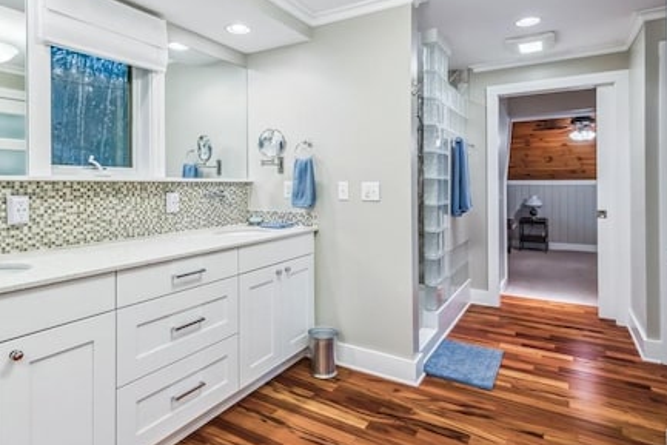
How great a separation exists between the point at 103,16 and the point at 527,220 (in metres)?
7.24

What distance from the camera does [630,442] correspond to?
2.05 metres

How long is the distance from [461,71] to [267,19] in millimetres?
2327

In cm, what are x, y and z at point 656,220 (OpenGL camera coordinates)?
(220, 3, -294)

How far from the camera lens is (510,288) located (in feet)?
15.5

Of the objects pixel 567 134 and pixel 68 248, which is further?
pixel 567 134

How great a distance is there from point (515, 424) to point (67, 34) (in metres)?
2.87

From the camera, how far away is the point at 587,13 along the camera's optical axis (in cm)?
269

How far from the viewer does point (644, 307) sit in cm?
308

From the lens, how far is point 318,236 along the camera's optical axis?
9.21ft

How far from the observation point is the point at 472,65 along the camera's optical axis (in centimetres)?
388

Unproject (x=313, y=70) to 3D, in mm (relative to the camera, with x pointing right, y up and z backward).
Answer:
(-144, 1048, -2689)

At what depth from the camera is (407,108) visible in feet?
7.88

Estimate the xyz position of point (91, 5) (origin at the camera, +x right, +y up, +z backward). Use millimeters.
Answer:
(-1205, 1080, -1855)

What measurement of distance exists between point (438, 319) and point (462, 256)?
3.46ft

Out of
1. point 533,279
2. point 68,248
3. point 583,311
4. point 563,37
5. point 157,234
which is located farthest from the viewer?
point 533,279

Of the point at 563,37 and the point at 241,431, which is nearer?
the point at 241,431

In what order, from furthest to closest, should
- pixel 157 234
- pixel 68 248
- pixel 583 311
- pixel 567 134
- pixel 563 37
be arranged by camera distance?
pixel 567 134 → pixel 583 311 → pixel 563 37 → pixel 157 234 → pixel 68 248

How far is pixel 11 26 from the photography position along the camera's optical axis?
1.63 meters

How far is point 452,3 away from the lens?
98.4 inches

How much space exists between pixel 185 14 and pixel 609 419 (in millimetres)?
3143

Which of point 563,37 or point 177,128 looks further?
point 563,37

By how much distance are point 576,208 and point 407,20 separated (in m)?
6.41
